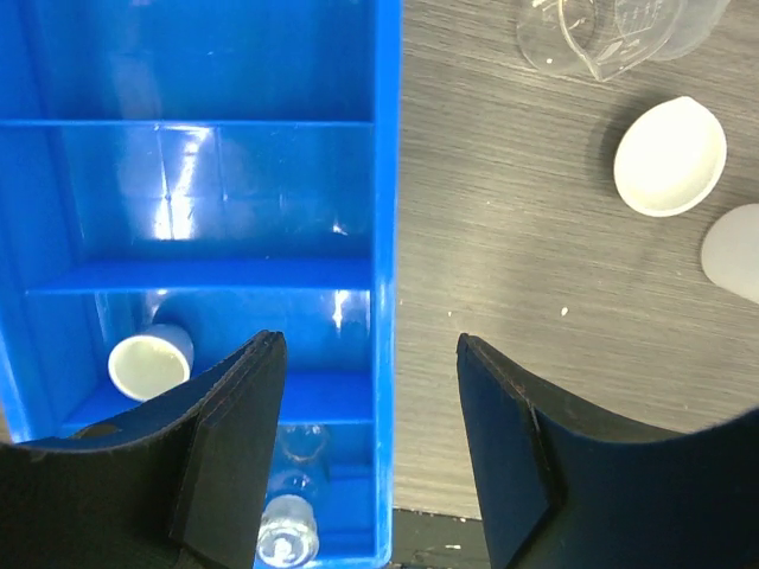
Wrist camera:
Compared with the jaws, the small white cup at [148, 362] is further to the left in the image.
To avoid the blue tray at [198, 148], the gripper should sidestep right.
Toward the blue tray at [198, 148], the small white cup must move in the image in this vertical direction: up.
